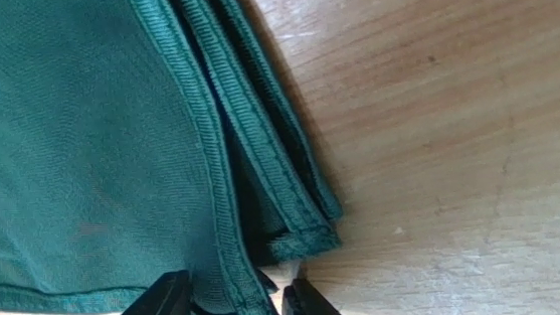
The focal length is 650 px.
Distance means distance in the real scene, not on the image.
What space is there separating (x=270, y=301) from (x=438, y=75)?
0.069 meters

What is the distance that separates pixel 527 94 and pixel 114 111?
0.258ft

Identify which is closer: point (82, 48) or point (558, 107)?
point (558, 107)

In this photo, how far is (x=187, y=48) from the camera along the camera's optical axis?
0.369 ft

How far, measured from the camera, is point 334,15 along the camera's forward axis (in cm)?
10.2

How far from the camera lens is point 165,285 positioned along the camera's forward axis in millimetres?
131

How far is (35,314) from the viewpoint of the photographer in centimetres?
20.4

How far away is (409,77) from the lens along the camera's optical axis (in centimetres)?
10.3

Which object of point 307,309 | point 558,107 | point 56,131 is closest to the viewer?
point 558,107

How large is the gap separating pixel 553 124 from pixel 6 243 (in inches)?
5.84

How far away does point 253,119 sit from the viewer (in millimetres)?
116

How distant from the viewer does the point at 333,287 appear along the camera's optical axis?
0.143 m

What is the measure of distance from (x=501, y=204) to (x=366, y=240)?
0.094 ft

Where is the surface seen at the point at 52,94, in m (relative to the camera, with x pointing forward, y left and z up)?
(0.137, 0.048, 0.013)

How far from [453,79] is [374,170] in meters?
0.024

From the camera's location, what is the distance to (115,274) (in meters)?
0.168

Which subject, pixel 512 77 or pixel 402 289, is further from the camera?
pixel 402 289

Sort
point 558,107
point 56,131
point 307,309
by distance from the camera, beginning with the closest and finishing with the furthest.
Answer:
point 558,107
point 307,309
point 56,131

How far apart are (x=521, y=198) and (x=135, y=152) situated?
0.251ft

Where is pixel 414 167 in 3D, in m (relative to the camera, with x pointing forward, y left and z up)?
(0.113, -0.023, -0.002)

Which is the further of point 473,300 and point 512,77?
point 473,300

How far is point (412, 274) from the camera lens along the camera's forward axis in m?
0.130

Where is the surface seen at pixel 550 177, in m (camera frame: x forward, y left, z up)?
(0.103, -0.042, -0.003)
